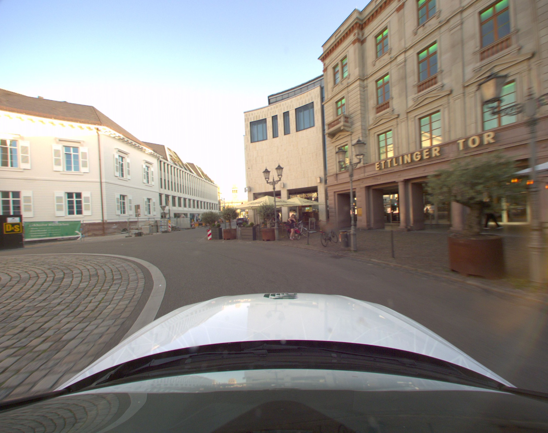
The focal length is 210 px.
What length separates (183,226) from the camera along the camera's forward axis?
3536 cm

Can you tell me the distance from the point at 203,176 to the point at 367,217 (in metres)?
58.8

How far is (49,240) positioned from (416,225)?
93.2ft

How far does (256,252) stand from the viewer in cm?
869

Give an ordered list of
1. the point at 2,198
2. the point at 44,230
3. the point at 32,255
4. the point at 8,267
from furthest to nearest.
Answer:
the point at 2,198 > the point at 44,230 > the point at 32,255 > the point at 8,267

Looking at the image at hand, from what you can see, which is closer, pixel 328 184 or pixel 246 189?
pixel 328 184

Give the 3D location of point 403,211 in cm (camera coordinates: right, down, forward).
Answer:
(821, -23, 1335)

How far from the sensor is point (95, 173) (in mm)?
24599

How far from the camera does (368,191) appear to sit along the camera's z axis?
16.1 metres

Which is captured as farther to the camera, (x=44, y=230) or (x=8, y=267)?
(x=44, y=230)

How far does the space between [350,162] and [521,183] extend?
497cm

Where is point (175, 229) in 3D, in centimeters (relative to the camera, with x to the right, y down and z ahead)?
(-1521, 214, 3039)

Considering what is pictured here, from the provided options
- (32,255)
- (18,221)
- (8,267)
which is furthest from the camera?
(18,221)

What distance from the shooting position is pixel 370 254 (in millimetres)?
7554

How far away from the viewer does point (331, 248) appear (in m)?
9.12

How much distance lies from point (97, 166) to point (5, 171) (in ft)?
23.4

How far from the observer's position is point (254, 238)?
44.2ft

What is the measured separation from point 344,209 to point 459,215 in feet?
29.9

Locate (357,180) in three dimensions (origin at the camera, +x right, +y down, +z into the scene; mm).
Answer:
(6394, -2788, 16534)

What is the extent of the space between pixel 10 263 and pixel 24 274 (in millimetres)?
3379

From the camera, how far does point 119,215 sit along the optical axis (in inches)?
1063

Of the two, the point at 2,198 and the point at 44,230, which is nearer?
the point at 44,230

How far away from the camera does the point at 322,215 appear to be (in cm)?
2054
